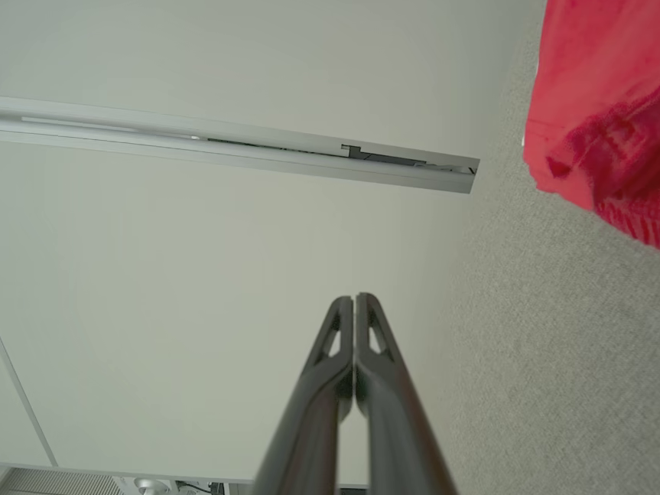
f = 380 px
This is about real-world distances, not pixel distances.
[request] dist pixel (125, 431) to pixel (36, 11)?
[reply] 0.955 metres
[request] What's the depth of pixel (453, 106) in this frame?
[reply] 0.633 metres
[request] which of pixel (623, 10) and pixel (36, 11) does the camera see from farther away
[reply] pixel (36, 11)
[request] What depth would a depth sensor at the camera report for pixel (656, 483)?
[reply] 0.139 metres
